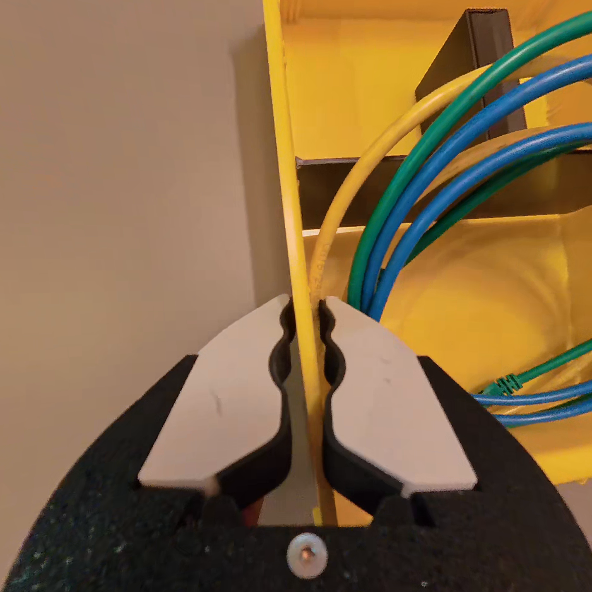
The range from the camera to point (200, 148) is 20.8 centimetres.
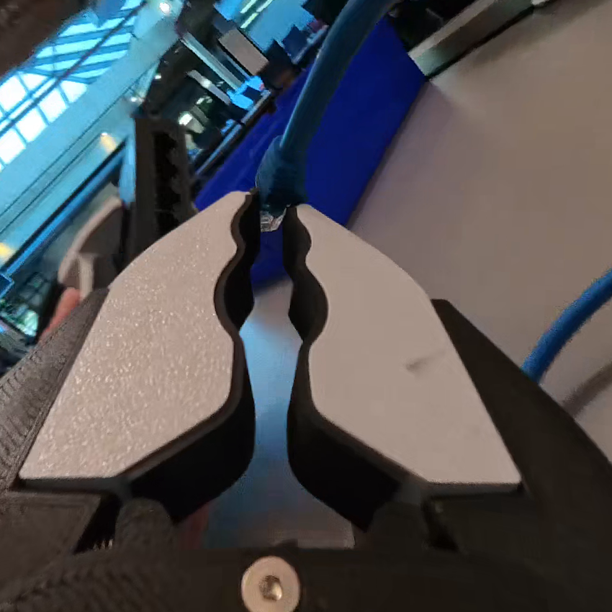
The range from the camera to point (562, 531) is 6.5 centimetres.
